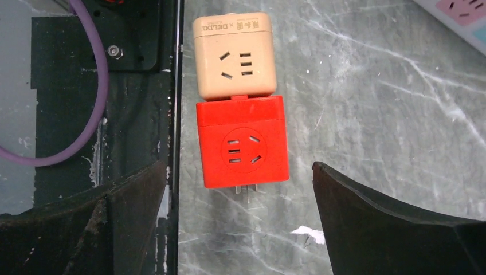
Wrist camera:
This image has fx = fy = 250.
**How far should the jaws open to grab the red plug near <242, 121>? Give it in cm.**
5.8 centimeters.

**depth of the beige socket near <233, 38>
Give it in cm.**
17.2 centimeters.

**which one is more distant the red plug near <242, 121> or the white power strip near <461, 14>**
The white power strip.

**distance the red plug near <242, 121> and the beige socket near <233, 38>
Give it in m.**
0.059 meters.

